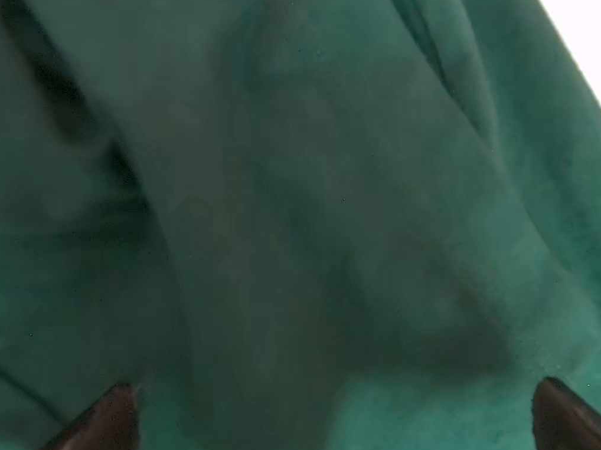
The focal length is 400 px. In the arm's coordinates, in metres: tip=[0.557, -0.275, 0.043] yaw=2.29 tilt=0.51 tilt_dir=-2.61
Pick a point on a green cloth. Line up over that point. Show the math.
Green cloth: pixel (238, 25)
Going straight down, the gripper lands at: (319, 375)
Gap right in the picture ≈ -0.022 m
Gap up in the picture ≈ 0.093 m
Picture right, in the arm's axes = (cos(yaw), sin(yaw)) = (cos(2.29), sin(2.29)) = (-0.659, 0.752)
Picture up, in the arm's axes = (-sin(yaw), cos(yaw)) = (-0.752, -0.659)
Move = gap right × picture right + gap up × picture up = -0.022 × (-0.659, 0.752) + 0.093 × (-0.752, -0.659) = (-0.055, -0.078) m
Goal = tip + move = (0.557, -0.275) + (-0.055, -0.078) = (0.502, -0.353) m
Length of the move = √((-0.055)² + (-0.078)²) = 0.095 m
Lined up before moving (within 0.02 m)? 0.095 ≥ 0.02, so no
